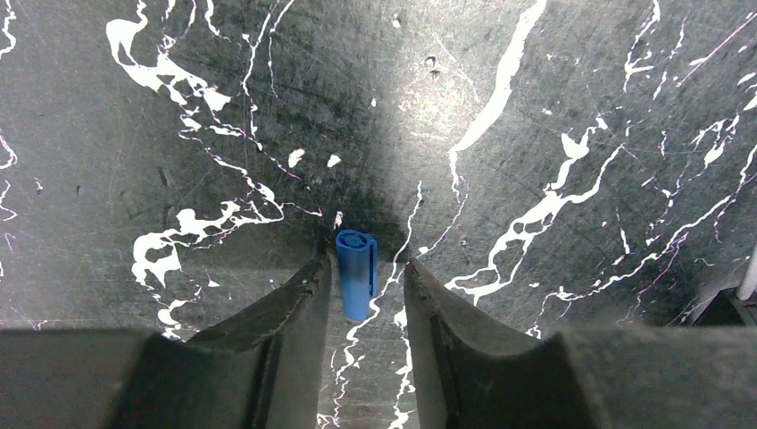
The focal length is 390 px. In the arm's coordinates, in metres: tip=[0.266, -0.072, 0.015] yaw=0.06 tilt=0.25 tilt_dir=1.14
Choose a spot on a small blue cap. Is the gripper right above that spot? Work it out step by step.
Small blue cap: pixel (356, 286)
Going straight down, the gripper lands at: (365, 264)
Error right in the picture ≈ -0.003 m
Error up in the picture ≈ -0.007 m
Picture right, in the arm's axes = (cos(yaw), sin(yaw)) = (cos(0.06), sin(0.06)) = (0.998, 0.060)
Picture up, in the arm's axes = (-sin(yaw), cos(yaw)) = (-0.060, 0.998)
Move = error right · picture right + error up · picture up = -0.003 · (0.998, 0.060) + (-0.007) · (-0.060, 0.998) = (-0.003, -0.007) m
Target = tip + move = (0.266, -0.072) + (-0.003, -0.007) = (0.263, -0.079) m
Length of the move = √((-0.003)² + (-0.007)²) = 0.008 m
Lined up (within 0.02 m)? 0.008 < 0.02, so yes
